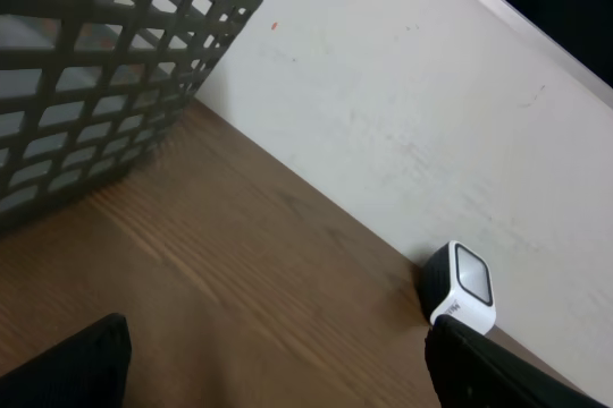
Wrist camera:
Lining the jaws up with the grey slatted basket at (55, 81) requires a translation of 0.10 metres to the left and 0.05 metres up.
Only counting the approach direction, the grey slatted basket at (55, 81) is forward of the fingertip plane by 0.10 metres.
